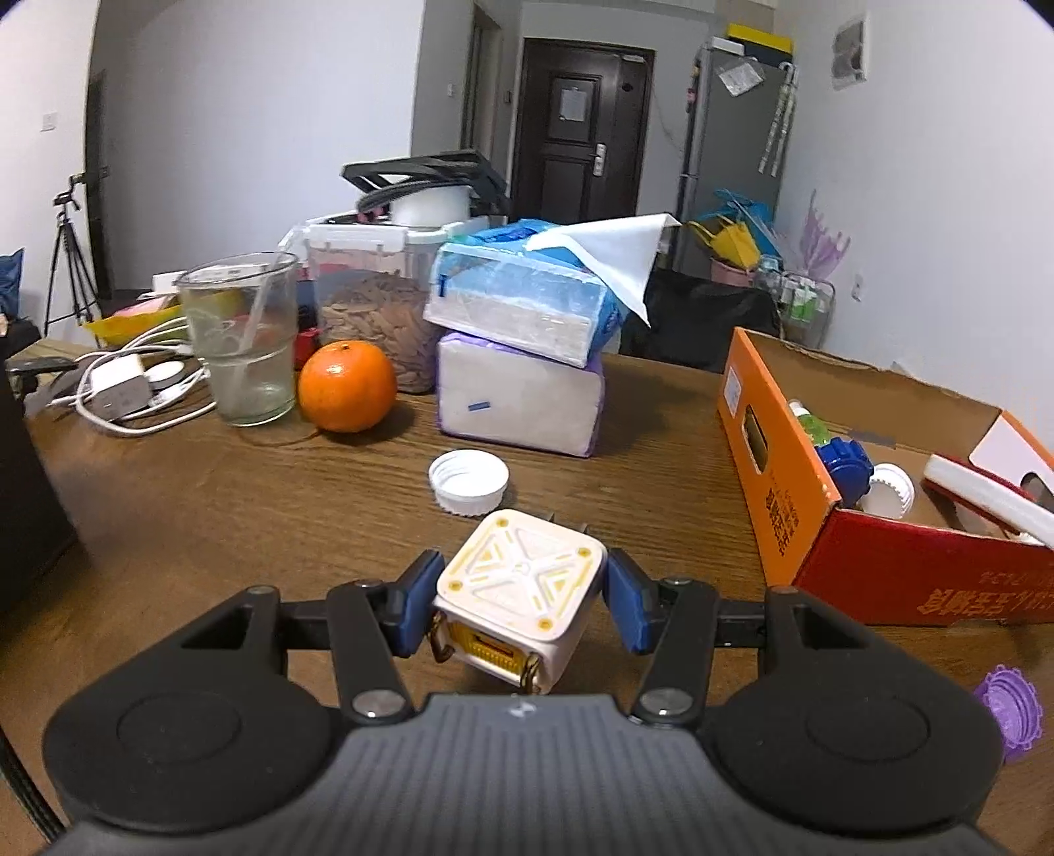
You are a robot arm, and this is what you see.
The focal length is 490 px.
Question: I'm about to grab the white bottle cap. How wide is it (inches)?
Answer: roughly 1.6 in

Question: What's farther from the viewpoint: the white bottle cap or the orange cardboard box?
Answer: the white bottle cap

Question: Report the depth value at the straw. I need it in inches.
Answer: 10.8 in or so.

